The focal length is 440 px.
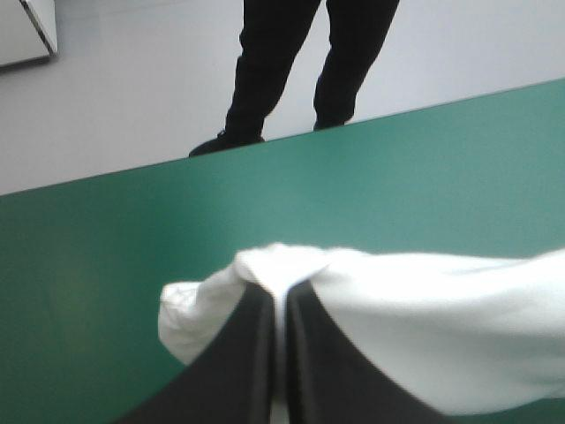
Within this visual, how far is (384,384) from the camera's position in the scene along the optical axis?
0.225 feet

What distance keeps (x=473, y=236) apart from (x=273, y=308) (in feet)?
1.657

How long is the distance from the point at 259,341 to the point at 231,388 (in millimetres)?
16

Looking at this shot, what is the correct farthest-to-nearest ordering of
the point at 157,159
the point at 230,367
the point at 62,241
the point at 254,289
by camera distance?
the point at 157,159 → the point at 62,241 → the point at 254,289 → the point at 230,367

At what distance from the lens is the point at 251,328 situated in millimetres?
87

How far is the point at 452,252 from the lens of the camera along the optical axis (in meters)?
0.530

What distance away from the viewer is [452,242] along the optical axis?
1.773 ft

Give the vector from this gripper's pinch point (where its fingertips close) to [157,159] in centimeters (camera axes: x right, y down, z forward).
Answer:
(-42.1, -13.8, 139.0)

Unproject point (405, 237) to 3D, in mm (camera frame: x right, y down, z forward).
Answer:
(159, 59, 549)

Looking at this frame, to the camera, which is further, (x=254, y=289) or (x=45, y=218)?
(x=45, y=218)

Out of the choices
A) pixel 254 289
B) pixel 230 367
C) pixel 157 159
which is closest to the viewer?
pixel 230 367

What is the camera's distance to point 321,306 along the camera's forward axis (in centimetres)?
9.6

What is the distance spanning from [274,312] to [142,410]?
0.144 feet

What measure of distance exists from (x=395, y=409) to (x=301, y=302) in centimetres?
3.9

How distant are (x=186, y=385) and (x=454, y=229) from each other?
53.6cm

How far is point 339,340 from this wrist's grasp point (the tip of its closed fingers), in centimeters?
3.8

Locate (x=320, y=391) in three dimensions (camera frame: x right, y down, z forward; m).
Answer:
(0.006, 0.030, 0.066)

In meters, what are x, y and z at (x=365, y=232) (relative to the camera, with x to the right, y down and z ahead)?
(0.109, 0.054, 0.555)

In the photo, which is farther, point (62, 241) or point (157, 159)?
point (157, 159)

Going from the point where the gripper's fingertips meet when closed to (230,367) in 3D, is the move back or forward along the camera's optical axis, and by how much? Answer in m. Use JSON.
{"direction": "back", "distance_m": 0.046}

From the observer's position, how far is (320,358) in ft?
0.253

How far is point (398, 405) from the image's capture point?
6.2 cm

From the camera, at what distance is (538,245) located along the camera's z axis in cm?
52.8

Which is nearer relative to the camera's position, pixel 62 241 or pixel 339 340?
pixel 339 340

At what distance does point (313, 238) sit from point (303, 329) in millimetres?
467

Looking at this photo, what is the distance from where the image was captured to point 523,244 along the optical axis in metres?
0.531
